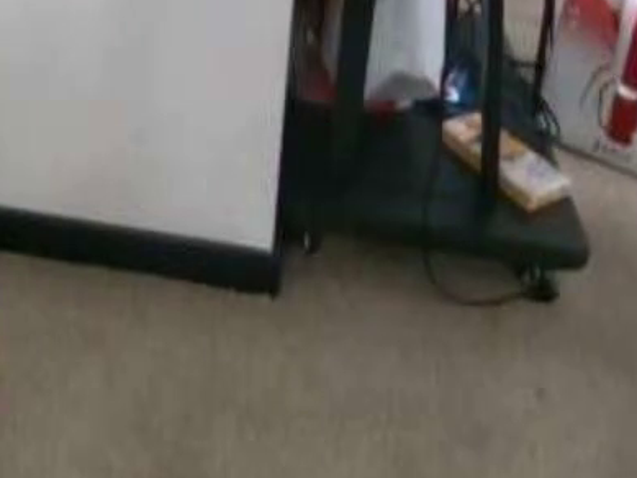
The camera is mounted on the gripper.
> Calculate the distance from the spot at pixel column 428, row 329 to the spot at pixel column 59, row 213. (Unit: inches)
Looks like 19 in.
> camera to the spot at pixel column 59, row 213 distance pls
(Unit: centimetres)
98 cm.
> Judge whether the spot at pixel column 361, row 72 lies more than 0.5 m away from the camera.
yep
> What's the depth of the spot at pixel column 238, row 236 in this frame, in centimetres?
Roughly 99 cm from the viewpoint.
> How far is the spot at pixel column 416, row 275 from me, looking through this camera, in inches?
Estimated at 43 in.
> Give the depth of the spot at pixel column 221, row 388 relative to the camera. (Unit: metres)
It's about 0.89 m away.
